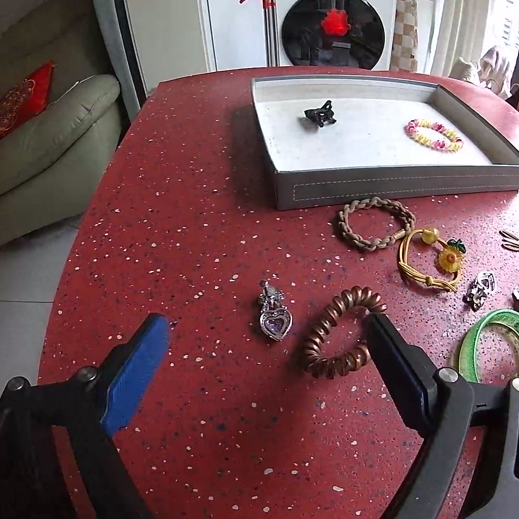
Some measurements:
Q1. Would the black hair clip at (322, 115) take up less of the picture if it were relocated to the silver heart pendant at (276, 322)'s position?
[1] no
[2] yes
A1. 1

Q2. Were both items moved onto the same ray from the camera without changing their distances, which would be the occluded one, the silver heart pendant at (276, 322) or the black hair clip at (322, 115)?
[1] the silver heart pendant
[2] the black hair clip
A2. 2

